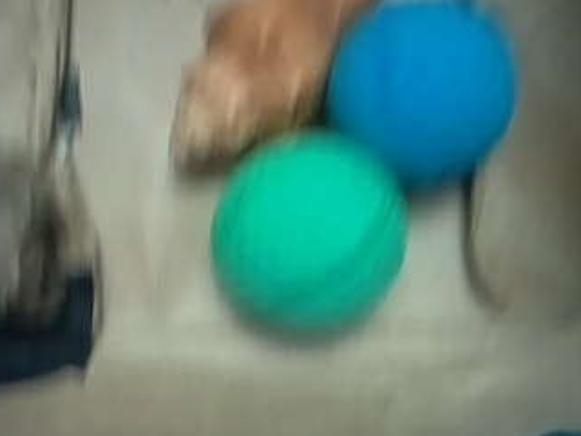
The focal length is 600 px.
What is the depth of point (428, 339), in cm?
14.1
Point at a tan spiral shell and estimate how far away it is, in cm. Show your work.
Location: (270, 55)
Edge pixels: (221, 6), (328, 70)
Apparent size = √((328 − 221)² + (70 − 6)²) = 125 px
Real size ≈ 2.6 cm
Depth = focal length × real size ÷ apparent size = 600 × 2.6 ÷ 125 = 12.5 cm
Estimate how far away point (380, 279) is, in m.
0.115
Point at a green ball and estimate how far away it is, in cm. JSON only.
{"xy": [306, 236], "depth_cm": 11.0}
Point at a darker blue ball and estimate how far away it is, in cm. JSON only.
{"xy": [422, 84], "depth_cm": 11.5}
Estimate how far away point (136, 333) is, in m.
0.136
